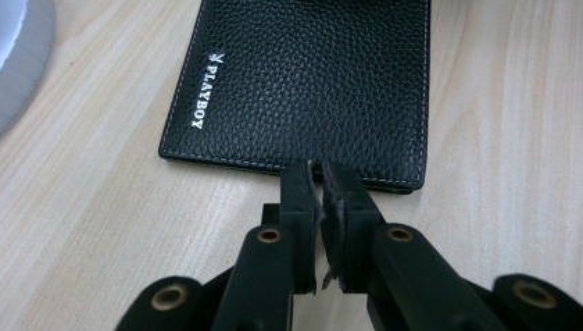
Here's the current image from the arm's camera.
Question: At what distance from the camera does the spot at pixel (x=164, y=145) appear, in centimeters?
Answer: 11.6 cm

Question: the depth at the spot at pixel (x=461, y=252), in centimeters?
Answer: 10.7 cm

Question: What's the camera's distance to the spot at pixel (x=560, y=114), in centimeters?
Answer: 12.4 cm

